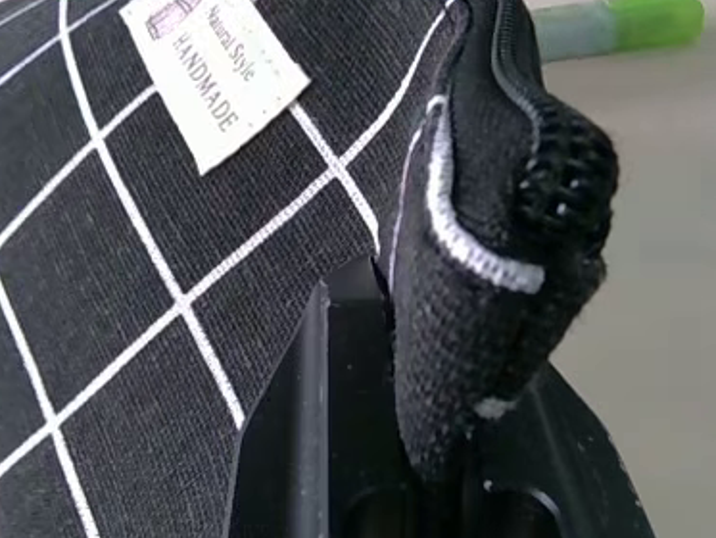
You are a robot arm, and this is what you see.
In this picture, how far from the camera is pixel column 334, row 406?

0.063 m

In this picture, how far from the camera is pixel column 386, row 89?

0.125 m

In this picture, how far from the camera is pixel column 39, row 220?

0.164 m

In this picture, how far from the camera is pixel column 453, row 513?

0.065 m

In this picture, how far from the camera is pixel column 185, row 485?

0.128 m

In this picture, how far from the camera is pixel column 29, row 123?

0.174 m

